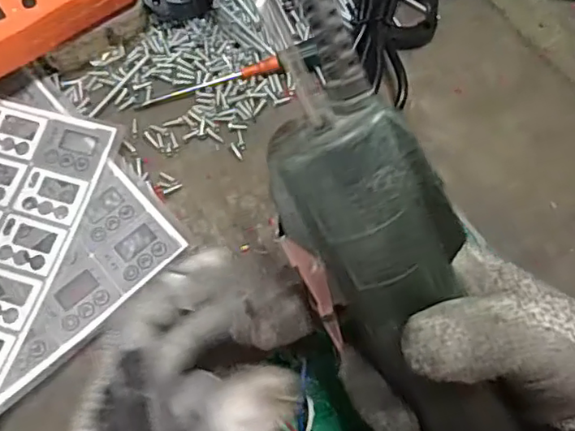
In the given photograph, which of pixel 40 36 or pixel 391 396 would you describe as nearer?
pixel 391 396

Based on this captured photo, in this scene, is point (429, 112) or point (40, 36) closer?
point (40, 36)

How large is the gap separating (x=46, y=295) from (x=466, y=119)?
28.8 centimetres

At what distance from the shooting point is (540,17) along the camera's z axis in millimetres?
427

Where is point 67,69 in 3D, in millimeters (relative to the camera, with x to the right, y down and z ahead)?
(-148, -98, 381)

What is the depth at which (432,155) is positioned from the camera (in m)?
0.385

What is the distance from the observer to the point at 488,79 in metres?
0.402

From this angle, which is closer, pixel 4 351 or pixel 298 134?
pixel 298 134

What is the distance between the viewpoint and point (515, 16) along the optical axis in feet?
1.398

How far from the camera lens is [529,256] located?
36.7 cm

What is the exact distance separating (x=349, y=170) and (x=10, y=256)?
25.0 centimetres

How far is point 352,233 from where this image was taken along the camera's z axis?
0.181 metres

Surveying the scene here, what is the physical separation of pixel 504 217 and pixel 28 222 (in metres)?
0.295

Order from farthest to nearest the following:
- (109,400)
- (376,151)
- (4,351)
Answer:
(4,351) > (109,400) > (376,151)

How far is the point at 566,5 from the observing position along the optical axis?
0.429m

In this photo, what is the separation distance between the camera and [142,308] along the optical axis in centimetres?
23.4

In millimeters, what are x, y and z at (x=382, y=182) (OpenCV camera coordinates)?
(28, -10, 174)

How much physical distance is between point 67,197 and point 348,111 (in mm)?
238

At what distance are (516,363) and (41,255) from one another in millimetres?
266

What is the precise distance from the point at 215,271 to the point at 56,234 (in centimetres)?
14.7

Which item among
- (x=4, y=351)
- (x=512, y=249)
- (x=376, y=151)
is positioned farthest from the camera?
(x=512, y=249)

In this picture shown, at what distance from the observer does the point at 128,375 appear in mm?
220

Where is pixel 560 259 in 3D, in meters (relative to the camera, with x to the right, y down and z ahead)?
(0.170, 0.026, 0.365)
